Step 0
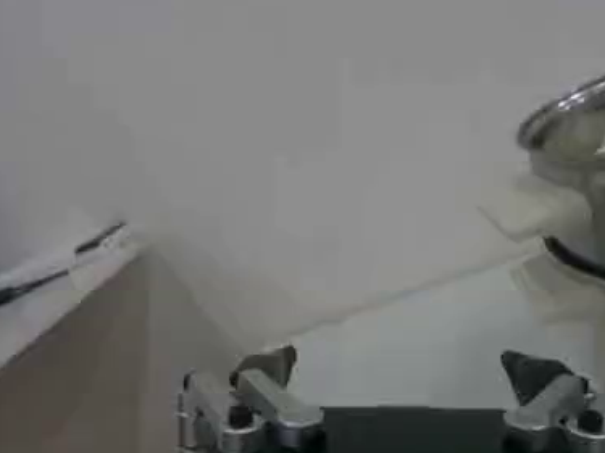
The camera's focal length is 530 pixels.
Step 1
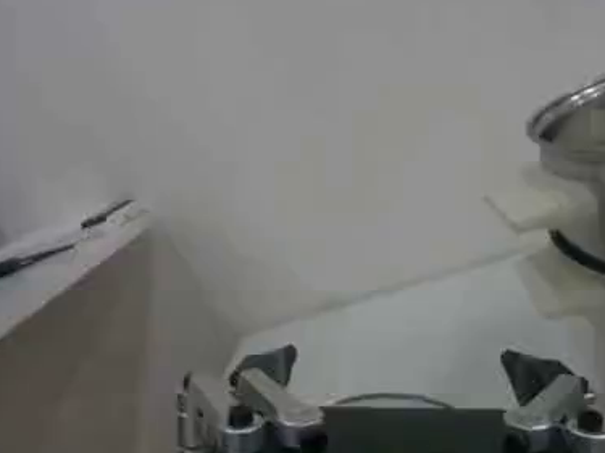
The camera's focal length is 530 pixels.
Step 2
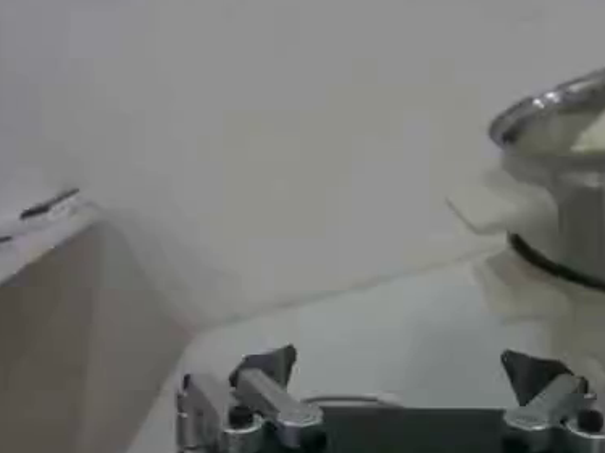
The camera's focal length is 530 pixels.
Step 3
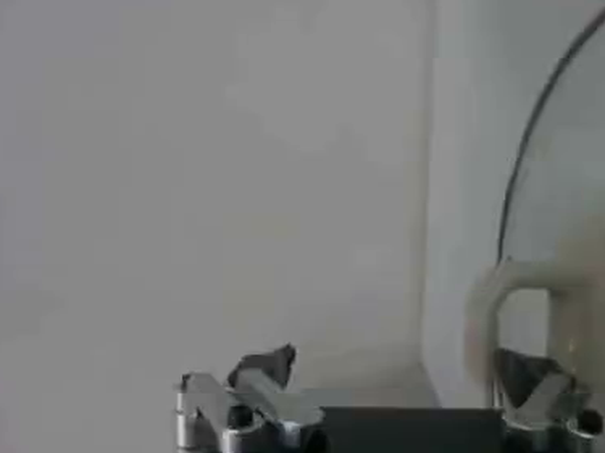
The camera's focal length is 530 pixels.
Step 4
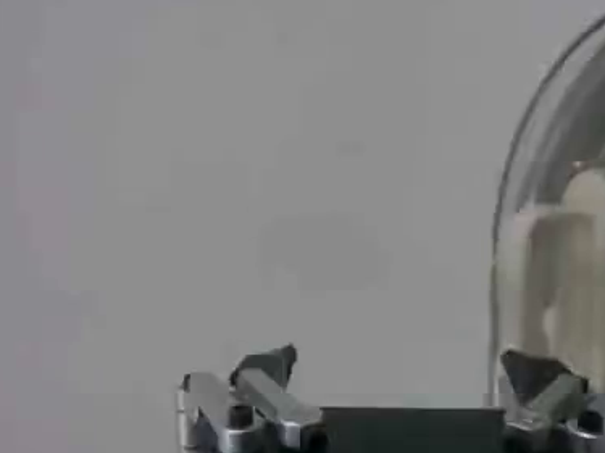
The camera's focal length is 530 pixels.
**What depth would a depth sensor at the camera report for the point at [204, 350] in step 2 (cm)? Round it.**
73 centimetres.

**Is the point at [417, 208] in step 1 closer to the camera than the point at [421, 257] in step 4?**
No.

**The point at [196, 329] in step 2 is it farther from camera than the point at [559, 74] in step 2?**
Yes.

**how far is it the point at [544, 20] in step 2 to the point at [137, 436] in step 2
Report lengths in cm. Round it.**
65 centimetres.

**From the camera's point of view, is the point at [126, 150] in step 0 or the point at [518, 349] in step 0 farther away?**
The point at [126, 150] in step 0.

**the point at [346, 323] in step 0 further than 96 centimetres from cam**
No.

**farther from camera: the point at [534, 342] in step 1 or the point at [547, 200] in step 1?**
The point at [534, 342] in step 1.

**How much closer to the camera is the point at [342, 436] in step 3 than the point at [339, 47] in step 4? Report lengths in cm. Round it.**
44 centimetres.

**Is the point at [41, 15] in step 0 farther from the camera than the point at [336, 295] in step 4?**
Yes.

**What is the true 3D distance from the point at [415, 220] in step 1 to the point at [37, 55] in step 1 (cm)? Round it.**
53 centimetres.

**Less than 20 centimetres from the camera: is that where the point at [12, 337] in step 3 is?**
No.

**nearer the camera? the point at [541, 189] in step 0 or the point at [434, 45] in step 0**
The point at [541, 189] in step 0.

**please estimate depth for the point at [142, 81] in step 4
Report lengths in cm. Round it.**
59 centimetres.

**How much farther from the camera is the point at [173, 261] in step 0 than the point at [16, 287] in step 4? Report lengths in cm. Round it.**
15 centimetres.

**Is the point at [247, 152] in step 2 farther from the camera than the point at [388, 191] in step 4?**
Yes.

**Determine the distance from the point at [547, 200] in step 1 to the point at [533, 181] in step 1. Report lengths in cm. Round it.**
3 centimetres.

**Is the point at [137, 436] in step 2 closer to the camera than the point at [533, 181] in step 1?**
No.

